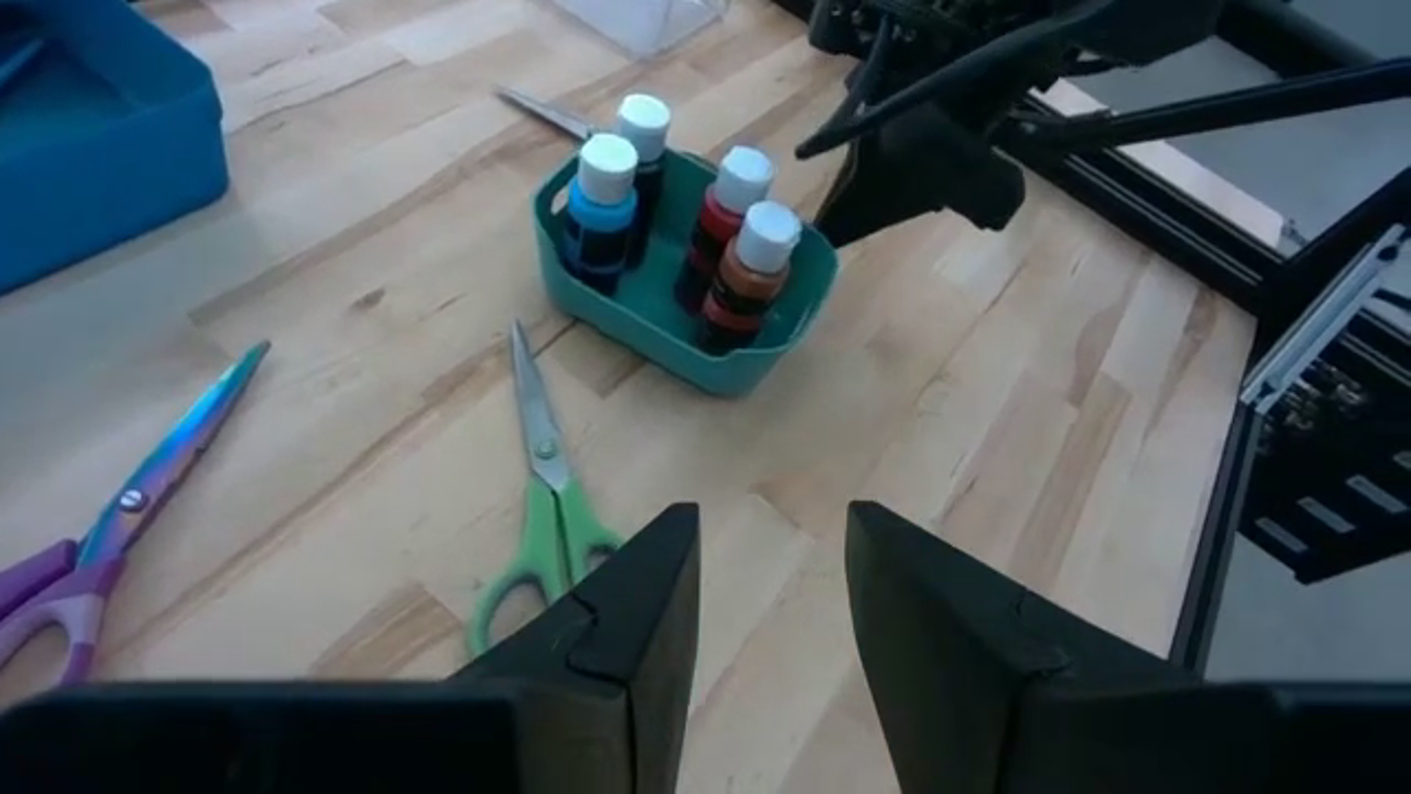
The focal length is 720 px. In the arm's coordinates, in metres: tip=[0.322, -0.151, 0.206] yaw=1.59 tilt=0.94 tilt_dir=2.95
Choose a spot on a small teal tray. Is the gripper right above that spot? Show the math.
Small teal tray: pixel (620, 318)
Spot straight below the gripper: (592, 730)
Offset right in the image ≈ -0.005 m (as if seen from straight overhead; perspective puts the point's pixel right of the landing spot)
Offset up in the image ≈ 0.193 m
Image right, in the arm's axes = (cos(yaw), sin(yaw)) = (cos(1.59), sin(1.59)) = (-0.019, 1.000)
Image up, in the arm's axes = (-sin(yaw), cos(yaw)) = (-1.000, -0.019)
Move = offset right × image right + offset up × image up = -0.005 × (-0.019, 1.000) + 0.193 × (-1.000, -0.019) = (-0.193, -0.009) m
Goal = tip + move = (0.322, -0.151) + (-0.193, -0.009) = (0.129, -0.160) m
Distance to move = √((-0.193)² + (-0.009)²) = 0.193 m
Lined up (within 0.02 m)? 0.193 ≥ 0.02, so no
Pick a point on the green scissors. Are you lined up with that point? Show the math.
Green scissors: pixel (565, 537)
Spot straight below the gripper: (592, 730)
Offset right in the image ≈ -0.019 m
Offset up in the image ≈ 0.081 m
Image right, in the arm's axes = (cos(yaw), sin(yaw)) = (cos(1.59), sin(1.59)) = (-0.019, 1.000)
Image up, in the arm's axes = (-sin(yaw), cos(yaw)) = (-1.000, -0.019)
Move = offset right × image right + offset up × image up = -0.019 × (-0.019, 1.000) + 0.081 × (-1.000, -0.019) = (-0.081, -0.021) m
Goal = tip + move = (0.322, -0.151) + (-0.081, -0.021) = (0.241, -0.172) m
Distance to move = √((-0.081)² + (-0.021)²) = 0.084 m
Lined up (within 0.02 m)? 0.084 ≥ 0.02, so no
